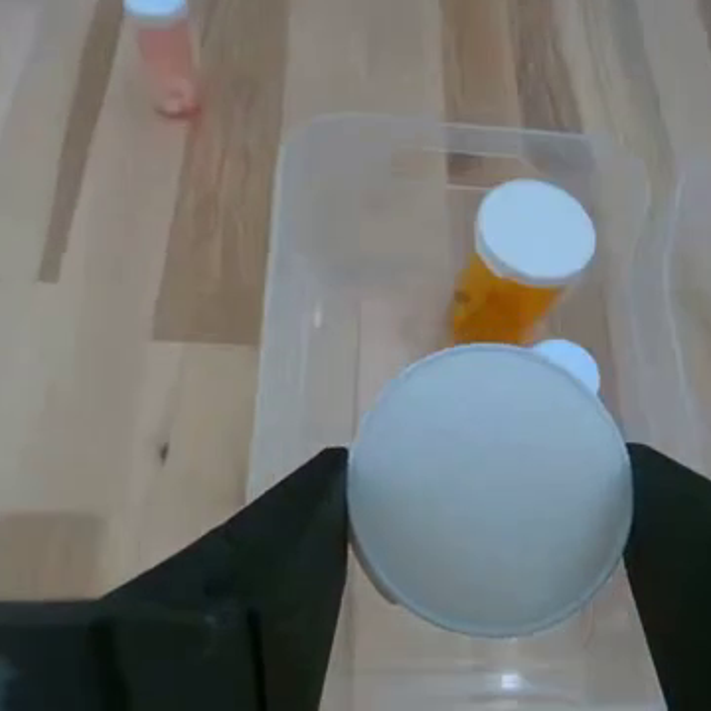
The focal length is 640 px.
### Would the orange bottle at (534, 224) need a longer hook than the white cap at (490, 474) to pull it in to the camera?
yes

### If you pull the orange bottle at (534, 224) toward the centre of the photo, on which side of it are you, left or right?
left

